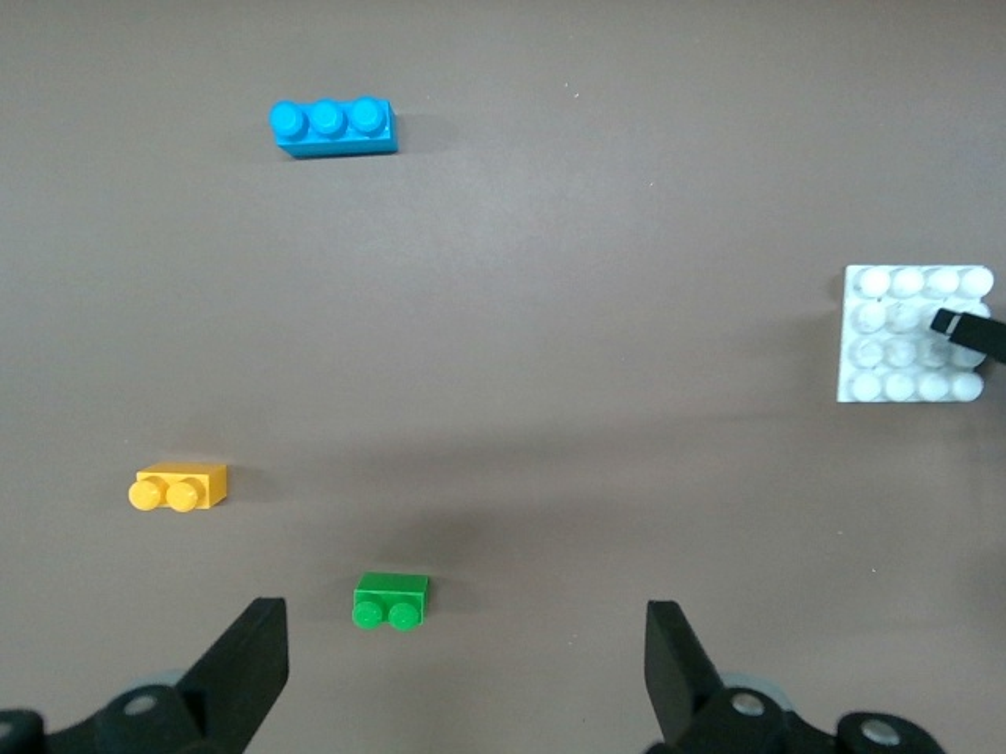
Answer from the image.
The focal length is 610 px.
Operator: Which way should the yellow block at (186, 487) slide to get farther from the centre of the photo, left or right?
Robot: left
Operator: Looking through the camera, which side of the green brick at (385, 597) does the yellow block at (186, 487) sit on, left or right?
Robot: left
